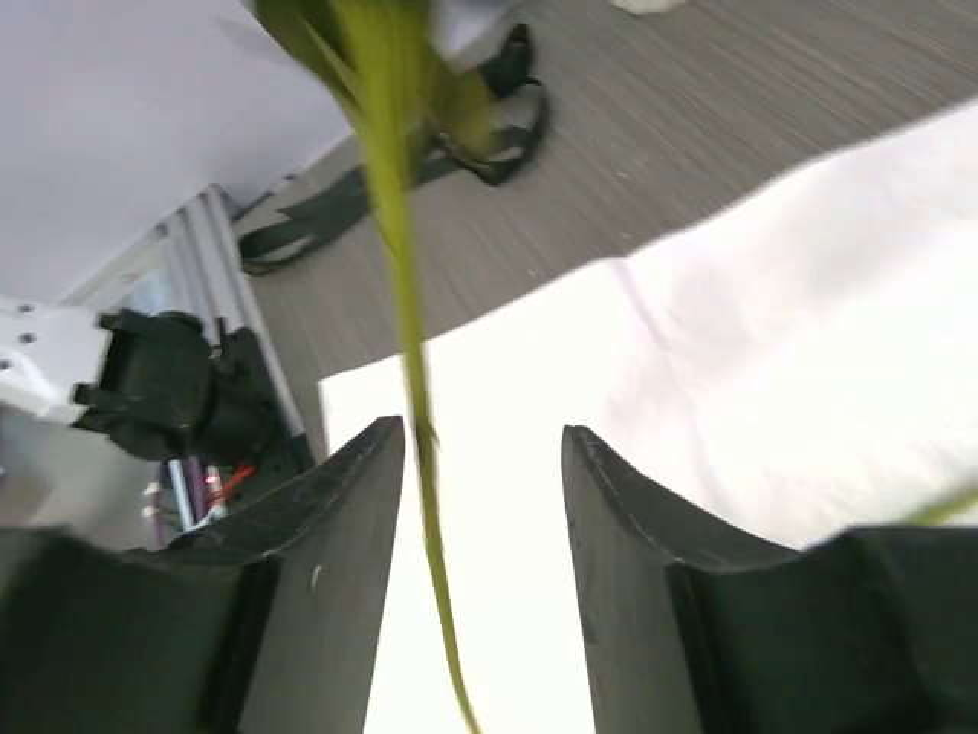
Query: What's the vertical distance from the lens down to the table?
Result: About 364 millimetres.
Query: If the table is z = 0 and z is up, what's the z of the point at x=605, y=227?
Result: About 0 millimetres.
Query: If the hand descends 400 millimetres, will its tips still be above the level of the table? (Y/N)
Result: N.
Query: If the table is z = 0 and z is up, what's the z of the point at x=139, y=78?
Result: About 124 millimetres.
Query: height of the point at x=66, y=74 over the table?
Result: About 160 millimetres.
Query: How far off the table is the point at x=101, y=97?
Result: About 131 millimetres.
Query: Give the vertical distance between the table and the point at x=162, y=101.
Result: About 97 millimetres.
